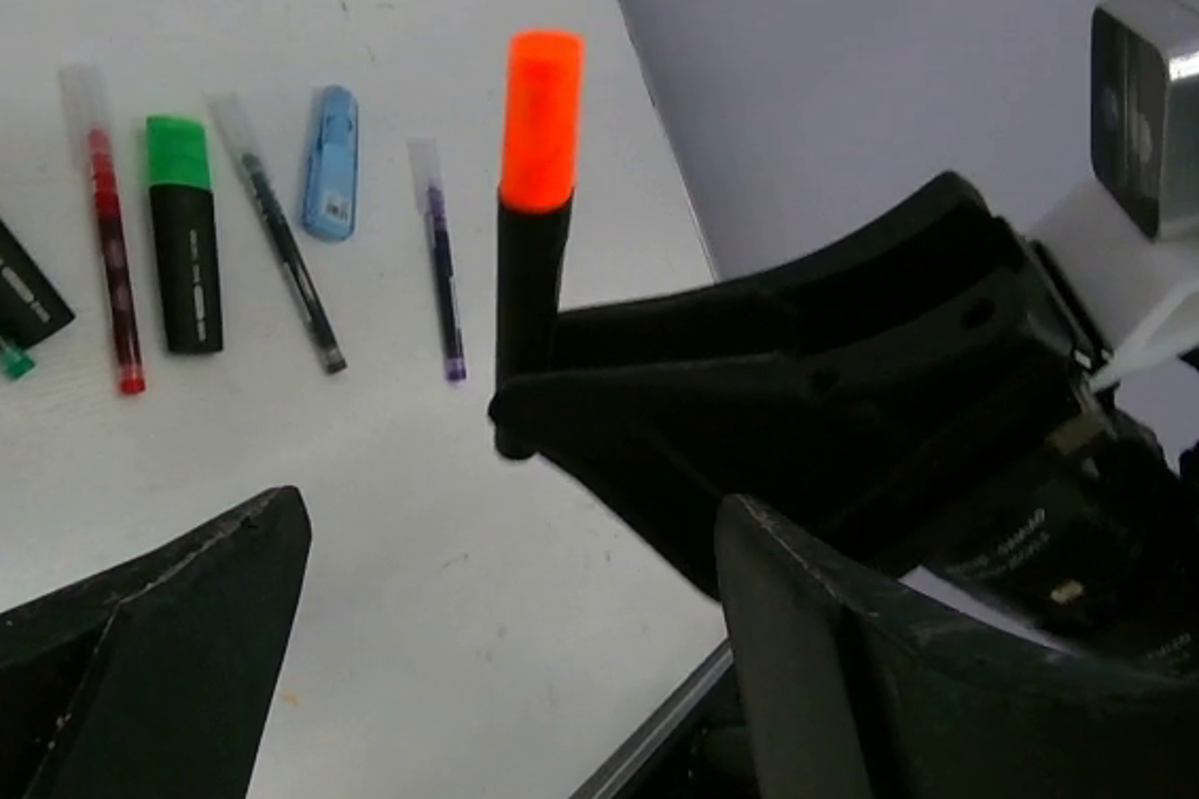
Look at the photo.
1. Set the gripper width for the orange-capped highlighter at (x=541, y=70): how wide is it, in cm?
1.6 centimetres.
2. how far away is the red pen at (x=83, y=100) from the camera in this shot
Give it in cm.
35.2 centimetres.
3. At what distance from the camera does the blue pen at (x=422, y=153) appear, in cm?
48.1 centimetres.
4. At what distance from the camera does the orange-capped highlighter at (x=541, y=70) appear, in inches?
6.6 inches.
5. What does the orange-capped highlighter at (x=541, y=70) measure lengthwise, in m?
0.079 metres.
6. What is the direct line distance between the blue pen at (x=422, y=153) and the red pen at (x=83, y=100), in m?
0.183 metres.
